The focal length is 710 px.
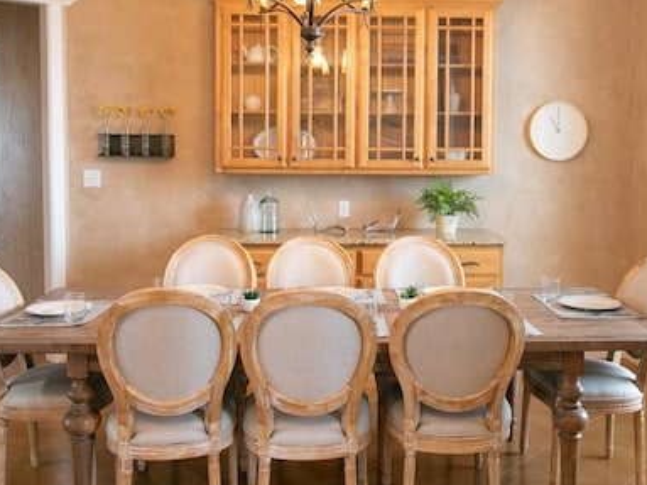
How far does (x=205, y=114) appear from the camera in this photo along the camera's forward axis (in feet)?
15.4

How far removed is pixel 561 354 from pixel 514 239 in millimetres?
2250

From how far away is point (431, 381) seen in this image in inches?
98.7

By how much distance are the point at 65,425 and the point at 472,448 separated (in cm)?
146

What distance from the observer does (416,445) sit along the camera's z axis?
2.57 meters

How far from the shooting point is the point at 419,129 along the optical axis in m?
4.42

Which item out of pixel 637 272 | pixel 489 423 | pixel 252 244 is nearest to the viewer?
pixel 489 423

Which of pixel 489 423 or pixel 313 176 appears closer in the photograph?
pixel 489 423

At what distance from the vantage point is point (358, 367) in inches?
96.5

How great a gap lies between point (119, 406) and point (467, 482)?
1.49 meters

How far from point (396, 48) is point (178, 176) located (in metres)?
1.66

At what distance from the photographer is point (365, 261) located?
4331 millimetres

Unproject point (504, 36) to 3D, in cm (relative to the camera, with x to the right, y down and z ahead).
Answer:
(120, -137, 464)

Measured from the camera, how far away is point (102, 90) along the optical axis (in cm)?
469

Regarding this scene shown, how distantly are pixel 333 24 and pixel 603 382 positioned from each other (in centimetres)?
265

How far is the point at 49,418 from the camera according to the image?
2.83 meters

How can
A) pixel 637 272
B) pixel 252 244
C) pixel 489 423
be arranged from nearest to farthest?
1. pixel 489 423
2. pixel 637 272
3. pixel 252 244

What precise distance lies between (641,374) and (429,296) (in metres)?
1.18

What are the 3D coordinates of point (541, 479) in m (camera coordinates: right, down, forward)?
(0.93, 1.01, 3.10)

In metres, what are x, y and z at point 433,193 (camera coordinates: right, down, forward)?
(0.69, -0.31, 4.47)

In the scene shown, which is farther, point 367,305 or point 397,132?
point 397,132

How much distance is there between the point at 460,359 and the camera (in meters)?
2.46

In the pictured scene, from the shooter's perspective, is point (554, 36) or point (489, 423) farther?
point (554, 36)
